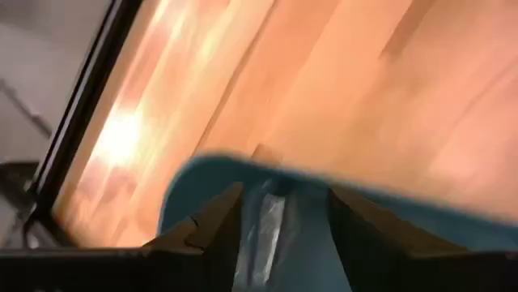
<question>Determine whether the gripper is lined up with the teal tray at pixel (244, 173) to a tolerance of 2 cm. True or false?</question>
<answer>False.</answer>
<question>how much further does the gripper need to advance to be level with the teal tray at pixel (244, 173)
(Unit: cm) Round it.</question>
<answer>9</answer>
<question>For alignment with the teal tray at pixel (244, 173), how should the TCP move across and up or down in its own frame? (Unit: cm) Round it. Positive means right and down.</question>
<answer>-2, 3</answer>
